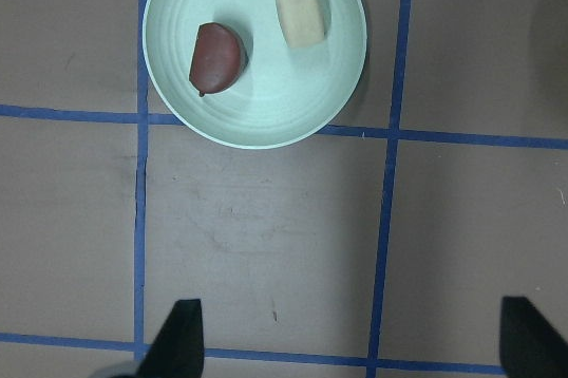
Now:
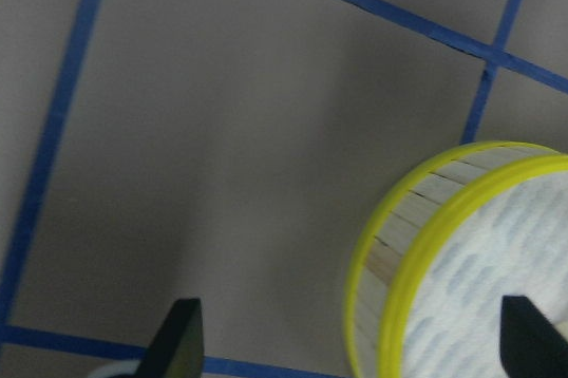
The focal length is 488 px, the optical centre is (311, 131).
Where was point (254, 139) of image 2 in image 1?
out of view
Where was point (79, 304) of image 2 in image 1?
[435, 111]
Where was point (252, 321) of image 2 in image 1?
[539, 110]
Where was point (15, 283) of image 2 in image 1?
[399, 104]
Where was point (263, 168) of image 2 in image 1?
[528, 10]
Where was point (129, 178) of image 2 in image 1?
[449, 32]
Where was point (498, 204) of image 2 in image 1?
out of view
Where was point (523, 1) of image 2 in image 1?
out of view
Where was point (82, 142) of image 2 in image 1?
[420, 16]
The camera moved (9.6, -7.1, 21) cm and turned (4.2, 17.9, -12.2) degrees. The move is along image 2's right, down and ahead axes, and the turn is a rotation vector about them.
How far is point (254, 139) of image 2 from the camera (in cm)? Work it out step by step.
Same point in image 1: out of view, so can't triangulate
Depth by eye: about 28.7 cm
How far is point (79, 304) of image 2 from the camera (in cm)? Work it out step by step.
Same point in image 1: (435, 111)
Lens distortion: small
Corrected for the turn = (435, 111) rotated by (-4.2, -17.9, 12.2) degrees = (279, 157)
Shift in x = 279 - 79 = 200 px
Pixels from centre = 279 - 311 = -32 px
Depth = (focal length * move right - pixels from centre * move ahead) / shift = (488 * 9.6 - (-32) * 21) / 200 = (4684.8 - (-672)) / 200 = 5356.8 / 200 = 26.8 cm
